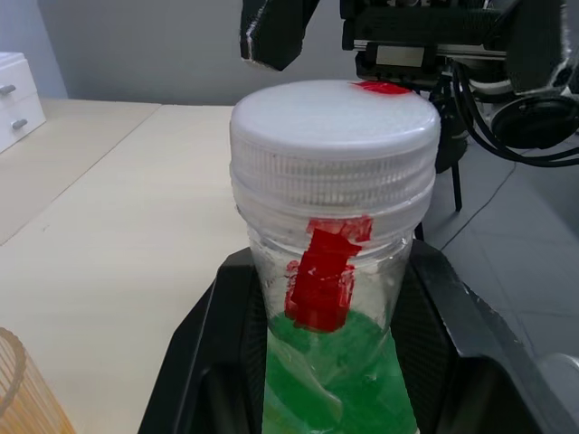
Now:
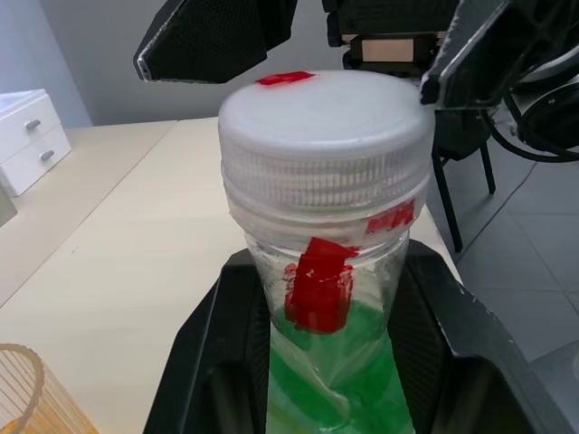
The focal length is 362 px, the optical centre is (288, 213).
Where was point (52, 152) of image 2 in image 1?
[25, 121]
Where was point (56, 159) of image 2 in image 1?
[28, 129]
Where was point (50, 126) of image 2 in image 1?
[25, 93]
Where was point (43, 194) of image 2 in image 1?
[13, 165]
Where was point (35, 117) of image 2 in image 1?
[10, 81]
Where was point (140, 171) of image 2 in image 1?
[120, 152]
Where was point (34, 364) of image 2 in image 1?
[15, 348]
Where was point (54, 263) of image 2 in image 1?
[22, 239]
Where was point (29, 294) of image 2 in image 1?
out of view
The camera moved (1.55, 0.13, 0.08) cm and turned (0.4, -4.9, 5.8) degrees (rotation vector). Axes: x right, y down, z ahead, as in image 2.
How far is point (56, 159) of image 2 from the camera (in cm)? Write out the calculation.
Match in image 1: (28, 129)
Lens distortion: small
Without the rotation = (28, 129) rotated by (-0.4, 4.9, -5.8) degrees = (66, 160)
Disparity in x = 66 − 56 = 10 px
Pixels from centre = 66 − 288 = -222 px
Depth = (focal length × move right − pixels from centre × move ahead) / disparity = (362 × 1.55 − (-222) × 0.08) / 10 = (561.1 − (-17.76)) / 10 = 578.86 / 10 = 57.9 cm
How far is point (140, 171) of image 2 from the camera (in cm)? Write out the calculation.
Match in image 1: (120, 152)
Lens distortion: small
Without the rotation = (120, 152) rotated by (-0.4, 4.9, -5.8) degrees = (151, 172)
Disparity in x = 151 − 140 = 11 px
Pixels from centre = 151 − 288 = -137 px
Depth = (focal length × move right − pixels from centre × move ahead) / disparity = (362 × 1.55 − (-137) × 0.08) / 11 = (561.1 − (-10.96)) / 11 = 572.06 / 11 = 52.0 cm
